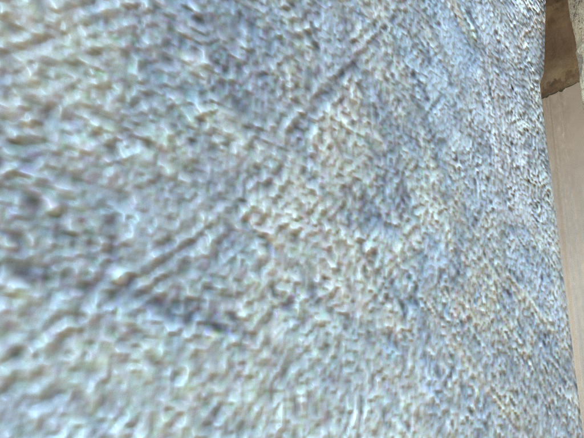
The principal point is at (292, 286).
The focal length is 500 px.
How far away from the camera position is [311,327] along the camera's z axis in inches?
11.8

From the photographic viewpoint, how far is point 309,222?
0.32m

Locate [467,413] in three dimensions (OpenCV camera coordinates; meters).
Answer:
(0.14, 0.10, 0.39)

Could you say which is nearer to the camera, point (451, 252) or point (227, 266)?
point (227, 266)

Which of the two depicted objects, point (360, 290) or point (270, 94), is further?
point (360, 290)

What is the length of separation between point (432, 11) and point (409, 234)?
23 centimetres

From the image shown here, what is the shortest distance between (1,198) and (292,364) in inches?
6.5

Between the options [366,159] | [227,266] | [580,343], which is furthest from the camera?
[580,343]

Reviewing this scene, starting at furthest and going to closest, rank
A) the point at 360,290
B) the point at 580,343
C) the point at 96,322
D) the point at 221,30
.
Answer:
the point at 580,343, the point at 360,290, the point at 221,30, the point at 96,322

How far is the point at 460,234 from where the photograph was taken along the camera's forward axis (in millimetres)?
427

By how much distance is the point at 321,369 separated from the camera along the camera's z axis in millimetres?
299

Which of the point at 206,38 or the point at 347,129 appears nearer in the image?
the point at 206,38

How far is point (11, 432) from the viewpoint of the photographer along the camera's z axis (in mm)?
193

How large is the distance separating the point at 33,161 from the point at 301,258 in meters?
0.15

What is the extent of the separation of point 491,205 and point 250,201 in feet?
0.93

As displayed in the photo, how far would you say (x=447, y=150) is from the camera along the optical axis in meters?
0.44

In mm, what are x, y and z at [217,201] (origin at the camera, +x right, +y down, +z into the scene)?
(-41, -46, 273)

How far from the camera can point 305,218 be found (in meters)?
0.31

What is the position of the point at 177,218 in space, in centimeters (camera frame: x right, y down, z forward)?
(-6, -3, 26)

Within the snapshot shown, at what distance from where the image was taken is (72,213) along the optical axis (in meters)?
0.22

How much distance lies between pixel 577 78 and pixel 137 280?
1436cm

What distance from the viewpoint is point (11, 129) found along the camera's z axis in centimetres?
21

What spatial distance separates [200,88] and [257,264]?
0.34 feet
